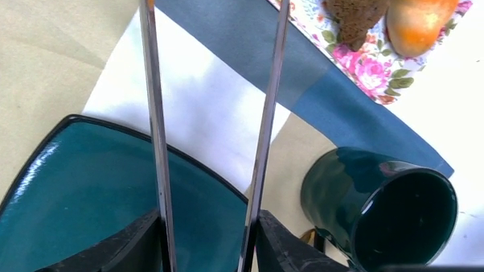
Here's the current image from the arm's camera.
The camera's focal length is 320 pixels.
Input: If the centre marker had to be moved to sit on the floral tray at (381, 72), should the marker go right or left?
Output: right
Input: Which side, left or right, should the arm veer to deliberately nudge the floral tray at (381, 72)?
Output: right
